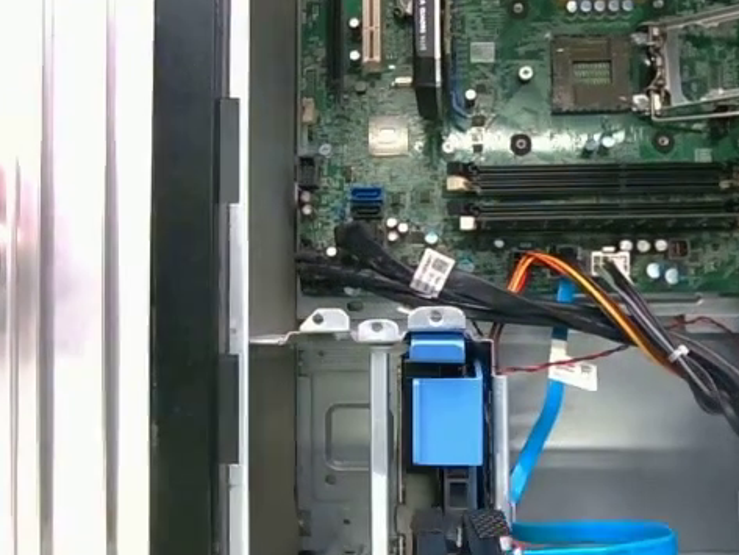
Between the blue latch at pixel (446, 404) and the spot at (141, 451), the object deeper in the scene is the spot at (141, 451).
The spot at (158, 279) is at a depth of 7.1 inches.
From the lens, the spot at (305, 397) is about 13.7 inches away.
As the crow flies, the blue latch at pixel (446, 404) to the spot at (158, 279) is 3.6 inches.
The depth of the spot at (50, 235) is 14.9 inches.
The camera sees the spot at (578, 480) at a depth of 12.9 inches.
